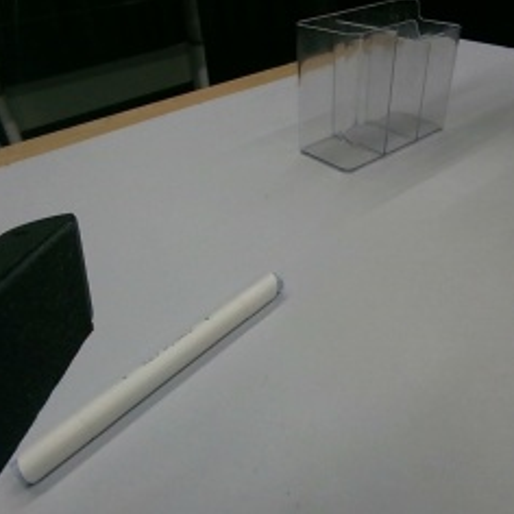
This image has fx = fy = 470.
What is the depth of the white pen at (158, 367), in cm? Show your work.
Actual size: about 14.4 cm
Opposite edges: (20, 475), (277, 276)
Size in pixels = sqrt((277 - 20)^2 + (475 - 276)^2) = 325 px
Distance = focal length * actual size / size in pixels = 470 * 14.4 / 325 = 20.8 cm
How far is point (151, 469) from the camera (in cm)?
18.6
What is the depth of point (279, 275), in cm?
27.8
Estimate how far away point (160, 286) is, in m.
0.276
